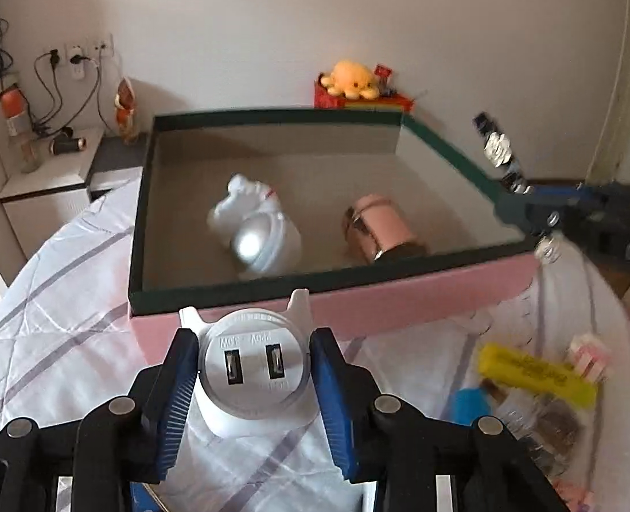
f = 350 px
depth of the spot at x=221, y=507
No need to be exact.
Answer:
12 cm.
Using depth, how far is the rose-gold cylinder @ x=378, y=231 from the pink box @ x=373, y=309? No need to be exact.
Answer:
6 cm.
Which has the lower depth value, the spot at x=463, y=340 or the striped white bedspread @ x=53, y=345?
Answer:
The striped white bedspread @ x=53, y=345.
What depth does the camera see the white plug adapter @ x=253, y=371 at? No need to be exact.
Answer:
10 cm.
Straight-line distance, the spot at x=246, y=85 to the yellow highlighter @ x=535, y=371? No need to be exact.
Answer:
124 cm.
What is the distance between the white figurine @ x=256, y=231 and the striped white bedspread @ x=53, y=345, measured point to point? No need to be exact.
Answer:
14 cm.
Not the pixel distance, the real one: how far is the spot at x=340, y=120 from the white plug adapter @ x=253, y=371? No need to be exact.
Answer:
32 cm.
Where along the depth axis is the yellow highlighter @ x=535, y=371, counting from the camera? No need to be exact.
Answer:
19 cm.
